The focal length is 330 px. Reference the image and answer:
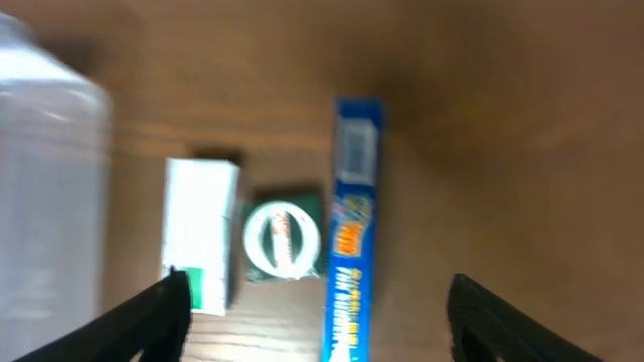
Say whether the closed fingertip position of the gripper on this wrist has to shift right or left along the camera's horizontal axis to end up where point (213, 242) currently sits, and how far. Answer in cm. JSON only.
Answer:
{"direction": "left", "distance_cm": 8.2}

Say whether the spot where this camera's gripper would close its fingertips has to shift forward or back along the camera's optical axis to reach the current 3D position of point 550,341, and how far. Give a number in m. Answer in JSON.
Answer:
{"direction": "back", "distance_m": 0.032}

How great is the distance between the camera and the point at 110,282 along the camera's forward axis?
0.28 metres

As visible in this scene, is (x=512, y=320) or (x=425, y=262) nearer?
(x=512, y=320)

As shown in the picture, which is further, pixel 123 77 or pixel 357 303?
pixel 123 77

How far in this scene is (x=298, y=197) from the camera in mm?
259

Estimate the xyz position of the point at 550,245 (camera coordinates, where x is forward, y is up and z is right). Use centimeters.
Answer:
(27.0, -5.5, 19.4)

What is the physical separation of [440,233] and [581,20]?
0.749ft

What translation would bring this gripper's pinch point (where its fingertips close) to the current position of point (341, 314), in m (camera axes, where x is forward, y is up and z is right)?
(0.075, -0.035, 0.012)

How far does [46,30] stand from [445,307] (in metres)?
0.44

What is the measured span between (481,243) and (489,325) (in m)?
0.22

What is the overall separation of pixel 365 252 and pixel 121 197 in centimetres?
23.1

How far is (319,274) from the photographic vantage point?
0.26 m

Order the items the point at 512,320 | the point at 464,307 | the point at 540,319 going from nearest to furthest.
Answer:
the point at 512,320, the point at 464,307, the point at 540,319

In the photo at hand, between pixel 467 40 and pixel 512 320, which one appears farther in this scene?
pixel 467 40

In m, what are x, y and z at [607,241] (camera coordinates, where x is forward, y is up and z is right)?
(0.269, -0.052, 0.240)

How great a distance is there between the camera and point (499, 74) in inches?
11.22

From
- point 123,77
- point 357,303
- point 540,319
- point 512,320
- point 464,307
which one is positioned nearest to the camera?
point 512,320

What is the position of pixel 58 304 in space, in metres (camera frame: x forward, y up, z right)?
(0.281, -0.108, -0.226)

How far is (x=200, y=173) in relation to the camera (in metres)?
0.26

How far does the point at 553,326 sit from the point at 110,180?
15.65 inches

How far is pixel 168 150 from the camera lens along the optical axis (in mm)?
289

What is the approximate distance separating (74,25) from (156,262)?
0.770ft

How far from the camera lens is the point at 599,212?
10.69 inches

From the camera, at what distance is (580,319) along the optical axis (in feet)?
0.87

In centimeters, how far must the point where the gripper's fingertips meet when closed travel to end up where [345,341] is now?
9.0

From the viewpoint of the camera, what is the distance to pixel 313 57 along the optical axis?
29.2cm
